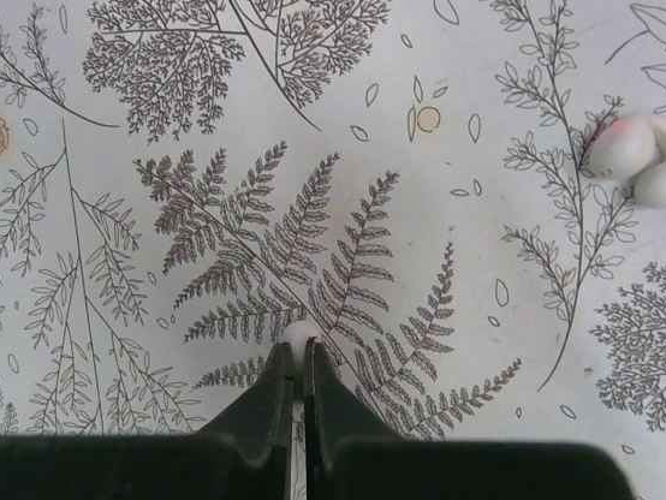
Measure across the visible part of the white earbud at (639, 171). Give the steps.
Physical size ≈ 2.5 cm
Edges: (639, 115), (639, 203)
Apparent size = 203 - 115 = 88 px
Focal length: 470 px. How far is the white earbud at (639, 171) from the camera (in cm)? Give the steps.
Depth = focal length * physical size / apparent size = 470 * 2.5 / 88 = 13.4 cm
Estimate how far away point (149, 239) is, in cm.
16.9
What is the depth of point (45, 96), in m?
0.169
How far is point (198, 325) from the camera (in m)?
0.169
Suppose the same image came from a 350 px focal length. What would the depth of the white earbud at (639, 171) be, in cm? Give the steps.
Depth = focal length * physical size / apparent size = 350 * 2.5 / 88 = 9.9 cm
